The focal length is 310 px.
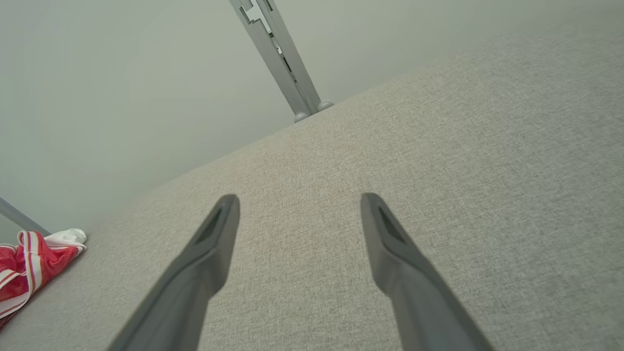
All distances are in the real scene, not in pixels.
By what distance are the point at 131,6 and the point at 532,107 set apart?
2.260 ft

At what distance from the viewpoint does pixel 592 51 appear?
0.279m

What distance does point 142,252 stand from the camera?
340mm

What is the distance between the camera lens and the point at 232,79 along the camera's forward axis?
68.3 cm

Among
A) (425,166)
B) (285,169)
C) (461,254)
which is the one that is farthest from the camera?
(285,169)

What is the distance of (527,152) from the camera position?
225 millimetres

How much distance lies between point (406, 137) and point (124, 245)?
0.361m

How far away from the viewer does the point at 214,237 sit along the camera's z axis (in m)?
0.085

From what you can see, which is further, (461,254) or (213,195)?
(213,195)

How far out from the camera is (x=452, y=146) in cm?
25.7

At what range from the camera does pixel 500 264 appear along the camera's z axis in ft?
0.583

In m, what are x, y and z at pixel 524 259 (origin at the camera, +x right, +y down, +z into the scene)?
(0.118, 0.047, 0.175)

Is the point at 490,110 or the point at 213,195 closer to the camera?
the point at 490,110

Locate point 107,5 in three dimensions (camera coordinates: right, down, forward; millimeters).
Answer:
(-409, -342, 574)

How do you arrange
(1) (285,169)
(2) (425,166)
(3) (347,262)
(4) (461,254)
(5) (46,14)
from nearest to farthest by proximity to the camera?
1. (4) (461,254)
2. (3) (347,262)
3. (2) (425,166)
4. (1) (285,169)
5. (5) (46,14)

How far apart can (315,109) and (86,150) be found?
62.3 centimetres

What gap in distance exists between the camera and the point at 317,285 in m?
0.214

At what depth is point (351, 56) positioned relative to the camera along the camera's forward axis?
2.192 ft

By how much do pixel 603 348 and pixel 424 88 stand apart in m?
0.275

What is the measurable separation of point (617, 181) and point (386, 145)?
15.8 cm

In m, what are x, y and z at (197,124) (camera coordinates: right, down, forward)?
(-0.284, -0.126, 0.744)

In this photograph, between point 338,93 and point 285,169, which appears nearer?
point 285,169

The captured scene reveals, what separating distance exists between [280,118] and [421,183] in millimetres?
555
